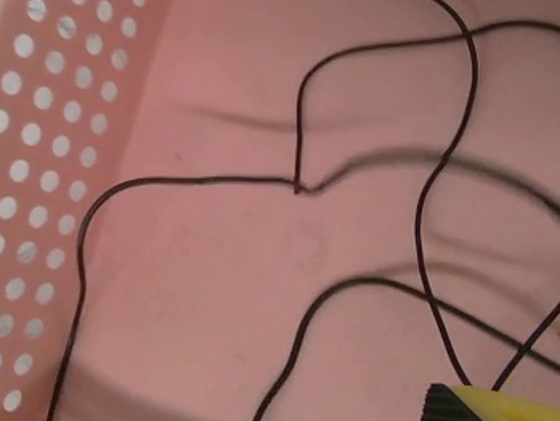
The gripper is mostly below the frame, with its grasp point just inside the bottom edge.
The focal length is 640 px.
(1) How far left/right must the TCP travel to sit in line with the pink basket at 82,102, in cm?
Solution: The lateral offset of the pink basket at 82,102 from the gripper fingertips is 4.8 cm to the left.
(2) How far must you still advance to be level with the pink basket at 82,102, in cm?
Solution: Projected onto the approach axis, the distance from the fingertips to the pink basket at 82,102 comes to 17.9 cm.
